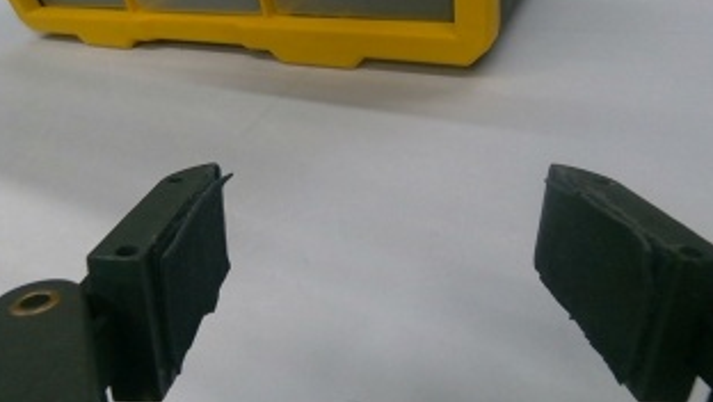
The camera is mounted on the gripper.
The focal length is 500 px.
Q: Give the depth of the spot at (147, 298) relative to the camera. Reply in plain English.
A: Approximately 70 millimetres.
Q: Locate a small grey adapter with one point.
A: This image doesn't seem to have a small grey adapter in it.
Q: Let me know the depth of the spot at (483, 391). Reply in plain English.
A: 140 millimetres, roughly.
